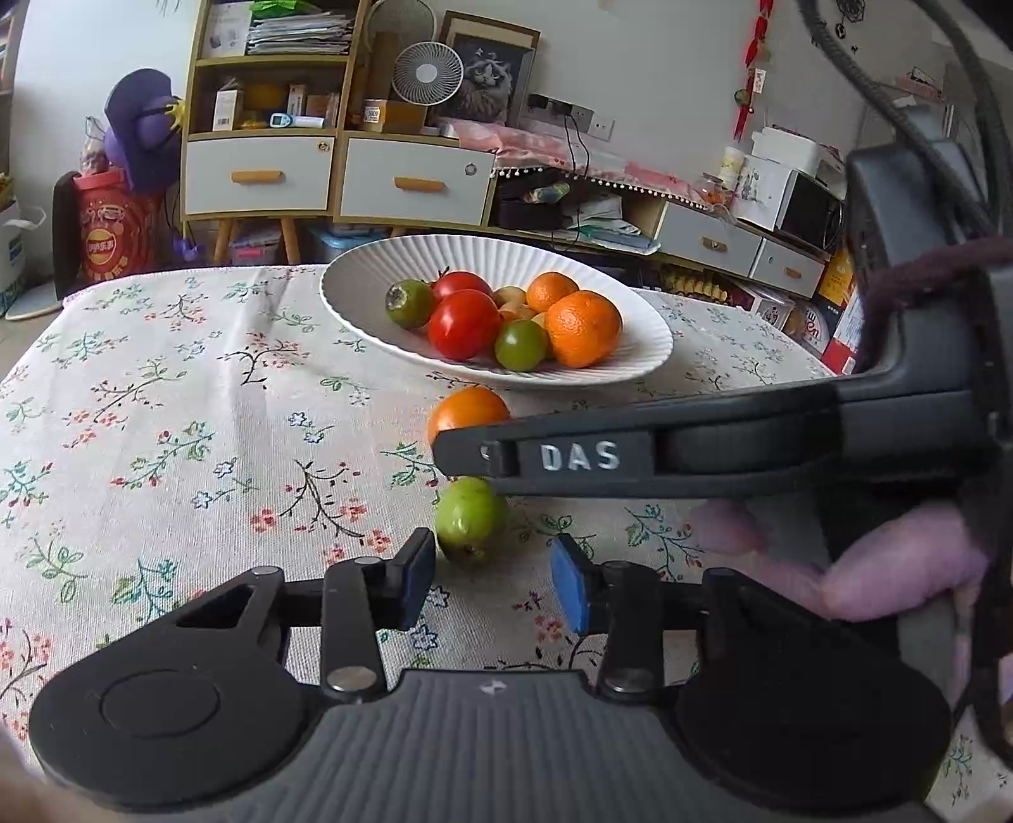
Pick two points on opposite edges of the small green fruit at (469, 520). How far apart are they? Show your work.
True size ≈ 2.2 cm
Edges: (438, 504), (494, 534)
Size in pixels = sqrt((494 - 438)^2 + (534 - 504)^2) = 64 px
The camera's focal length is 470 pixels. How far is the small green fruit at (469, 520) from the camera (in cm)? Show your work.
Distance = focal length * true size / size in pixels = 470 * 2.2 / 64 = 16.2 cm
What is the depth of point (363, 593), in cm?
8.8
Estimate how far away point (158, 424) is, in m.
0.186
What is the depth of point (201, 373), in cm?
22.2
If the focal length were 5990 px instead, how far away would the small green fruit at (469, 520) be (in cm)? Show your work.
Distance = focal length * true size / size in pixels = 5990 * 2.2 / 64 = 205.9 cm
